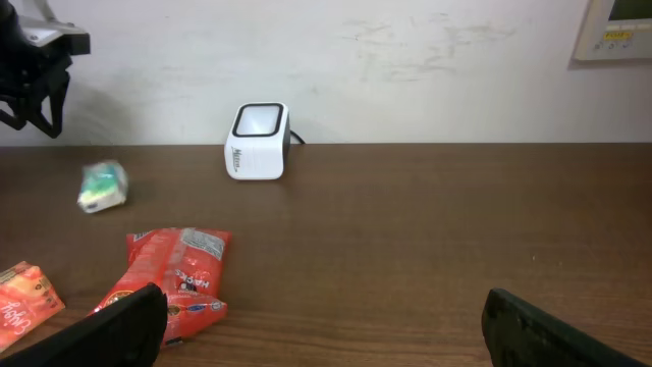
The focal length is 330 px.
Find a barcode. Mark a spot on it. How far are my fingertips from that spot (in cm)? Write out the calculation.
Where the fingertips would meet: at (322, 303), depth ≈ 9.5 cm
Barcode: at (196, 239), depth ≈ 33.4 cm
Forward = object depth - fingertip depth = 33.4 - 9.5 = 23.9 cm
Right of the fingertips ≈ -12.8 cm
Down from the fingertips ≈ 2.3 cm
Distance = √(forward² + right² + down²) = √(23.9² + (-12.8)² + 2.3²) = 27.2 cm
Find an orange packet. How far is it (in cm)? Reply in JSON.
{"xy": [31, 302], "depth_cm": 28.4}
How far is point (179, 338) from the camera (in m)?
0.273
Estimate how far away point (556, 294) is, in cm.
29.6
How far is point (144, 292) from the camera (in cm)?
8.6
